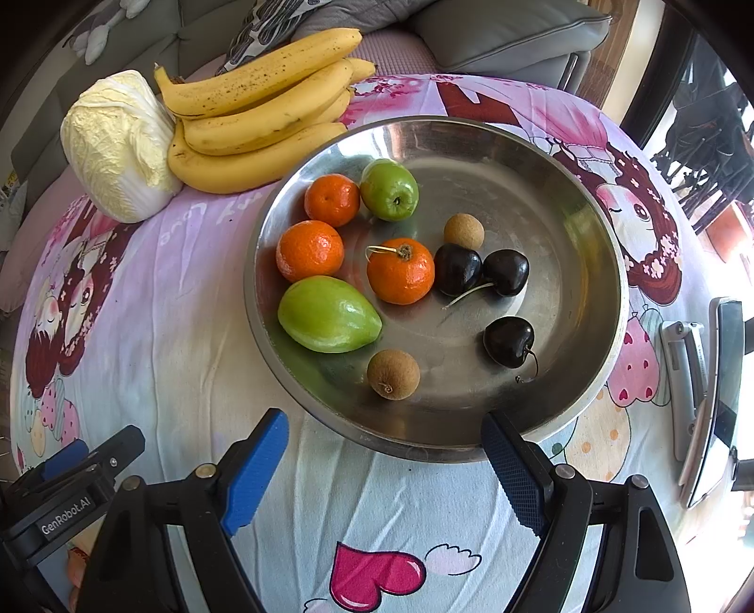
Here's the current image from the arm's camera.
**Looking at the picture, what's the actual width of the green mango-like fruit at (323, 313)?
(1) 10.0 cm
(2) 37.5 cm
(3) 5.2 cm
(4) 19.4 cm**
(3) 5.2 cm

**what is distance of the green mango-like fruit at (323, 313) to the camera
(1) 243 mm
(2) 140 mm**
(2) 140 mm

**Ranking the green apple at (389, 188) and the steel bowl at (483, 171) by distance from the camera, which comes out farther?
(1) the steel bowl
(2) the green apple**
(1) the steel bowl

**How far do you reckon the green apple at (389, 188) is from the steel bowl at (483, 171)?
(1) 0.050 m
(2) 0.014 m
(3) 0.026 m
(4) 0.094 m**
(4) 0.094 m

